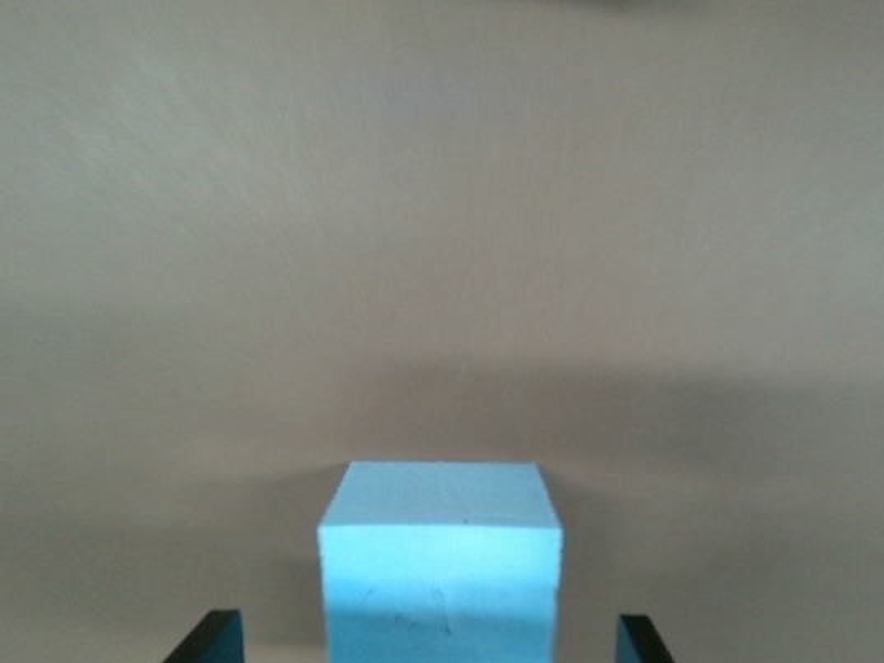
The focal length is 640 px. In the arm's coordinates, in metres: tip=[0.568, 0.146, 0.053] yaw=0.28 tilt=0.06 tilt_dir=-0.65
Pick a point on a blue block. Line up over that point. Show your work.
Blue block: at (440, 619)
Where the gripper would land: (436, 629)
Gap right in the image ~ 0.001 m
Gap up in the image ~ 0.004 m
Image right, in the arm's axes = (cos(yaw), sin(yaw)) = (cos(0.28), sin(0.28)) = (0.961, 0.276)
Image up, in the arm's axes = (-sin(yaw), cos(yaw)) = (-0.276, 0.961)
Move = gap right * image right + gap up * image up = 0.001 * (0.961, 0.276) + 0.004 * (-0.276, 0.961) = (0.000, 0.004) m
New position = tip + move = (0.568, 0.146) + (0.000, 0.004) = (0.568, 0.150) m
Distance to move = sqrt(0.000**2 + 0.004**2) = 0.004 m
Lined up already (within 0.02 m)? 0.004 < 0.02, so yes
